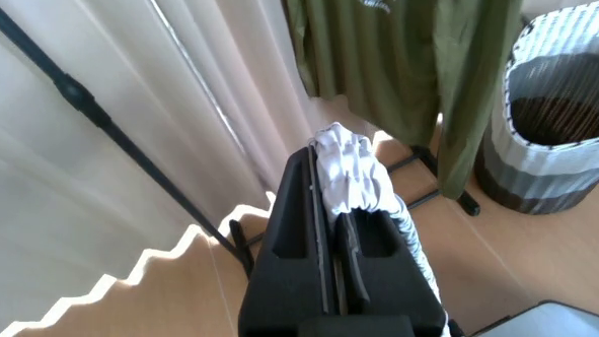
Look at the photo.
> From where this photo was taken, how far away is point 594,56 (inches)? Roughly is fine.
38
> If you measured from the camera, would point 464,315 or point 81,146 be closer?
point 81,146
> Compared to point 441,260, how much farther from the lens is point 155,276 (inches)? Roughly is fine.
7
> Quick one: depth of point 101,329 (inches)? Roughly is fine.
47
> depth from camera for point 425,229
Give it in inches. Roughly is fine.
45
> How far would I have to move to get from point 81,146 to point 464,315 in a straight line (inches)? Roughly is fine.
45
> Estimate how far point 101,329 lies from point 594,56 in the physical scene. Give it in inches. Roughly is fine.
72
